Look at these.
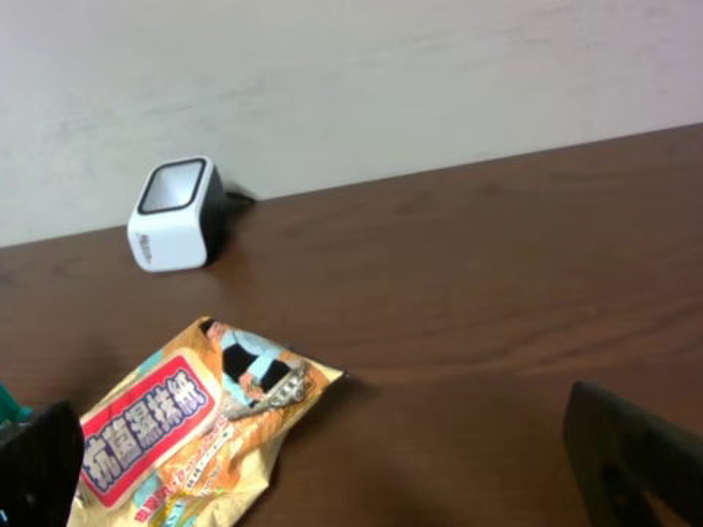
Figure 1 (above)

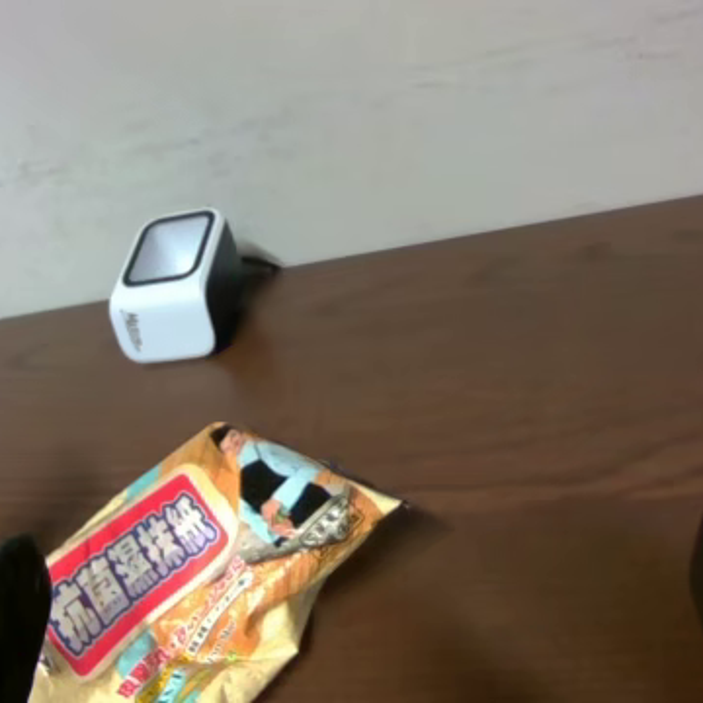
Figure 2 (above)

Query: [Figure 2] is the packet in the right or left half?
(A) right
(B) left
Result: B
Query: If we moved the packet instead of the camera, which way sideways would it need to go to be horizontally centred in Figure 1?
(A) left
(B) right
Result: B
